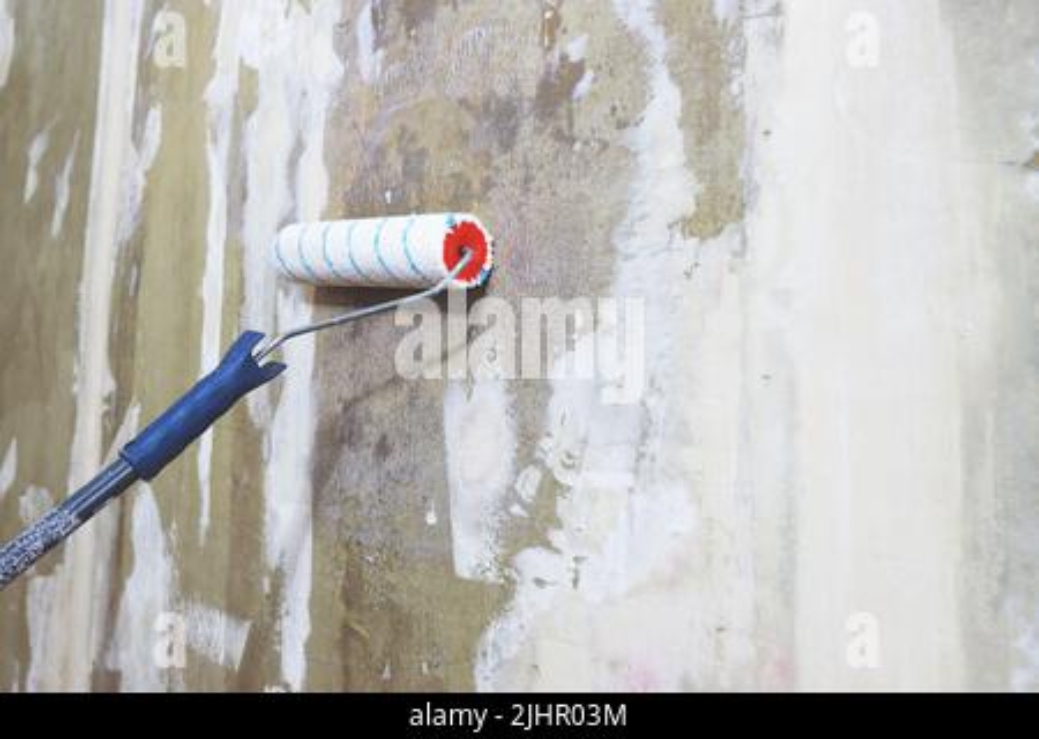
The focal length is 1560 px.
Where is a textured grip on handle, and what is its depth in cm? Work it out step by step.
Location: (199, 407)
Endpoints: (135, 467), (262, 338)
Size in the image = √((262 - 135)² + (467 - 338)²) = 181 px
True size ≈ 12.8 cm
Depth = focal length · true size / size in the image = 1560 · 12.8 / 181 = 110.3 cm
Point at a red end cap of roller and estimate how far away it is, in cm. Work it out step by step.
Location: (469, 243)
Endpoints: (460, 222), (476, 285)
Size in the image = √((476 - 460)² + (285 - 222)²) = 65 px
True size ≈ 4.6 cm
Depth = focal length · true size / size in the image = 1560 · 4.6 / 65 = 110.4 cm
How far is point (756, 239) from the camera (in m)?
1.013
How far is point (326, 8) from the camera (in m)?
1.278
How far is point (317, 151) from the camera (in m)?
1.286
